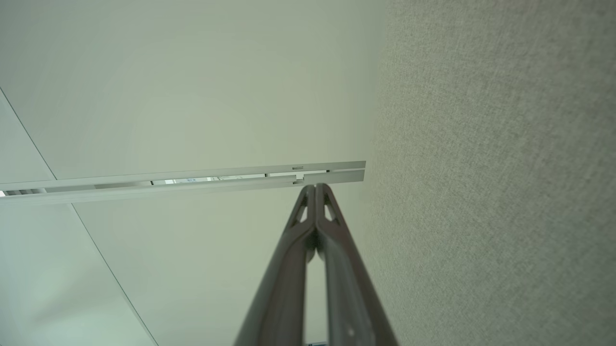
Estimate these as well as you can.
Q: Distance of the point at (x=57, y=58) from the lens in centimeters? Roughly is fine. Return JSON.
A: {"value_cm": 56}
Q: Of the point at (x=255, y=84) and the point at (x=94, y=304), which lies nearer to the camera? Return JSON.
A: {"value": "point at (x=255, y=84)"}
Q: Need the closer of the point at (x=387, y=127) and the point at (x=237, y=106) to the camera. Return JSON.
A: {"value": "point at (x=387, y=127)"}
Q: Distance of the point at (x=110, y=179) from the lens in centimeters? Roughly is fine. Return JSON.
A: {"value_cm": 71}
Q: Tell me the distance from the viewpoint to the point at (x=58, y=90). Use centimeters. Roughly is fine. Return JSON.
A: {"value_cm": 59}
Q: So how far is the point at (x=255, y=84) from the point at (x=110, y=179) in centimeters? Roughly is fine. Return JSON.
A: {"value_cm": 53}
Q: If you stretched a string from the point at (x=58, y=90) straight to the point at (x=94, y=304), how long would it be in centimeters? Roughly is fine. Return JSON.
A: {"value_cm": 80}
